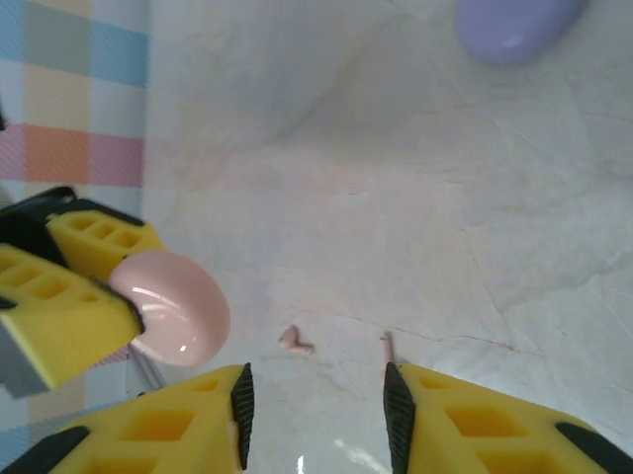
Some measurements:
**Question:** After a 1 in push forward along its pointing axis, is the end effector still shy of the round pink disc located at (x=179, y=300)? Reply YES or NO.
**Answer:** YES

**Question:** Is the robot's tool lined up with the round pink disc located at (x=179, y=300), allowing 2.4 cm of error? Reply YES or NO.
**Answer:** NO

